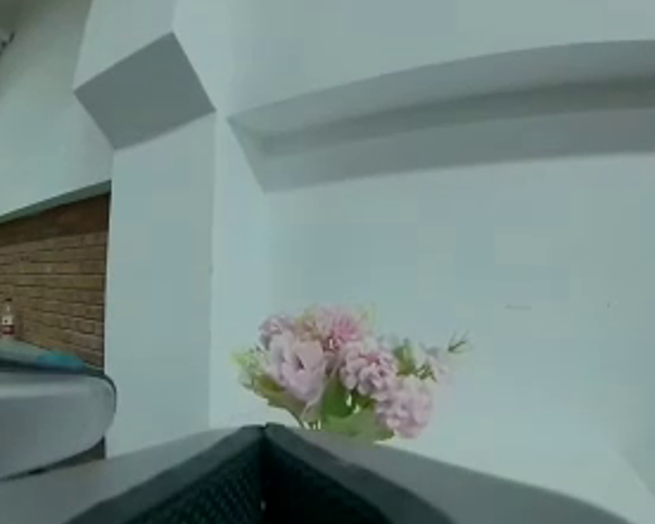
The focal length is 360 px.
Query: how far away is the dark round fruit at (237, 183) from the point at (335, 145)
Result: Dark round fruit not found.
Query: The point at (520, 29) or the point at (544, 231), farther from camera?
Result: The point at (544, 231).
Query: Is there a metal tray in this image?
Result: No.
